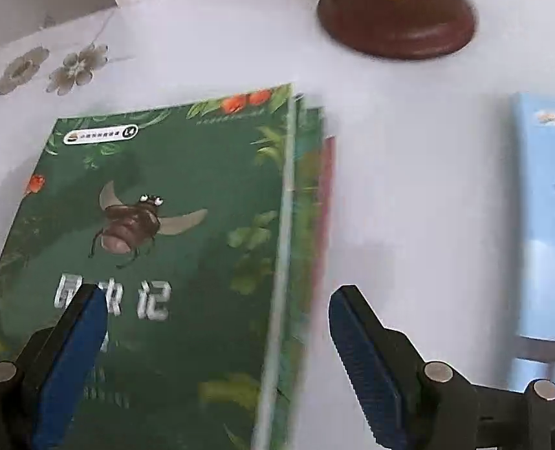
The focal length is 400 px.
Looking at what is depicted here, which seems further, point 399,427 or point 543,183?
point 543,183

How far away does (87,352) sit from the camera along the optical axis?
0.304 feet

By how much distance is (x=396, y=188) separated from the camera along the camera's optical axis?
22.0 centimetres

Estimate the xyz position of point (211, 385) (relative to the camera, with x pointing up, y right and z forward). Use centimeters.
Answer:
(-6.2, -2.3, 14.3)

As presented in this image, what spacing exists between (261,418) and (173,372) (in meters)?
0.04

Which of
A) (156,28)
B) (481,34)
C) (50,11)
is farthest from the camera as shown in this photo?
(50,11)

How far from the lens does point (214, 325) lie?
0.509ft

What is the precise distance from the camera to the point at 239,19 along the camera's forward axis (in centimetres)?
33.3

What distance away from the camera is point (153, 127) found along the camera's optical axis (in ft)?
0.73

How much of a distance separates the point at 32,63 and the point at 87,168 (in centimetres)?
30.5

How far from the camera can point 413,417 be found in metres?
0.07

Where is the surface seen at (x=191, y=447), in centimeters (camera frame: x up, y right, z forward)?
(-8.5, -2.9, 13.2)

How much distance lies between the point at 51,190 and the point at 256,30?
22.2cm

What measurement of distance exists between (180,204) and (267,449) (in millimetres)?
118

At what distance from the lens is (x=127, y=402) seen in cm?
14.4

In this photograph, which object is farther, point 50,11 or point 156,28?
point 50,11

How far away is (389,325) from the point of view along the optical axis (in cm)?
18.5

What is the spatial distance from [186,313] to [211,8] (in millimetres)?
321

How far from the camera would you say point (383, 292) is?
0.635ft

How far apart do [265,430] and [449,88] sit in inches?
9.33

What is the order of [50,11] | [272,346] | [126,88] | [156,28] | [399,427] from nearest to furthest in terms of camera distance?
1. [399,427]
2. [272,346]
3. [126,88]
4. [156,28]
5. [50,11]

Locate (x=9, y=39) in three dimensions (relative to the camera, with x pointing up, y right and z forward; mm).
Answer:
(797, -1135, 1291)

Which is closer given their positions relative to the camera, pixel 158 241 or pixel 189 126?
pixel 158 241
